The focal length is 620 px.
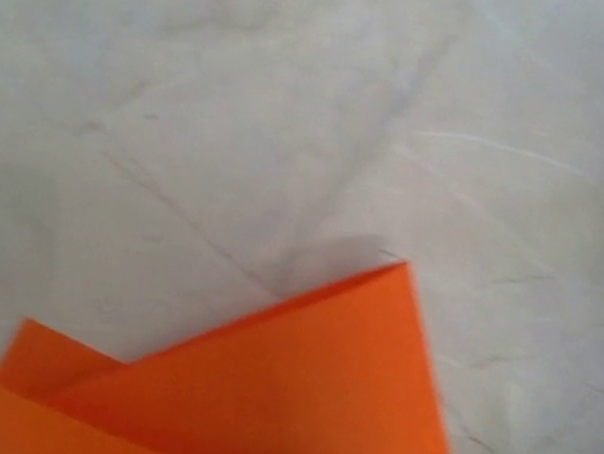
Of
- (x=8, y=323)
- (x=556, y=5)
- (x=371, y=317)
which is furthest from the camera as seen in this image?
(x=556, y=5)

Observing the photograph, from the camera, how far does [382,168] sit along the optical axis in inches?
4.77

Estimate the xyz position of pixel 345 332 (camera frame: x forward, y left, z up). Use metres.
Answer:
(0.113, -0.008, -0.020)

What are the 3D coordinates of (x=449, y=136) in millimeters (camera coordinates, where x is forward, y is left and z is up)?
(130, -31, 18)

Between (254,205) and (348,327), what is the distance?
0.029 metres

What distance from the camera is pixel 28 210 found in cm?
9.0

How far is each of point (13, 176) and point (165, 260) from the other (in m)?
0.026

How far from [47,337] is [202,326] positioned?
0.081 feet

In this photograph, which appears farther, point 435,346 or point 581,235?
point 581,235

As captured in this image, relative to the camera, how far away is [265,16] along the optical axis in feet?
0.359

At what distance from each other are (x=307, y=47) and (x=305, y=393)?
62 millimetres

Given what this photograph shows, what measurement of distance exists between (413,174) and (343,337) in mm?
36

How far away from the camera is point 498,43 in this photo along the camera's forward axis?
13.7 cm

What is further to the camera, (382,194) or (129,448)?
(382,194)

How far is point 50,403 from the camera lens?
0.293 feet

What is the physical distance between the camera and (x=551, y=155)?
14.5 cm

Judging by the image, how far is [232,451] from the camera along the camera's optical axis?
0.335 feet

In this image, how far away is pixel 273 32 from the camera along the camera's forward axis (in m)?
0.110

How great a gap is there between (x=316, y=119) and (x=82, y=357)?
0.058m

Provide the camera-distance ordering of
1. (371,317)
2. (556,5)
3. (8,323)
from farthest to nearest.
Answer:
1. (556,5)
2. (371,317)
3. (8,323)

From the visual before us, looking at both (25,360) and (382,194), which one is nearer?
(25,360)

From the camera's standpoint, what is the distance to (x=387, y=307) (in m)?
0.118

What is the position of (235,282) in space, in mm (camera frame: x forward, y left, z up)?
(106, 12, -10)
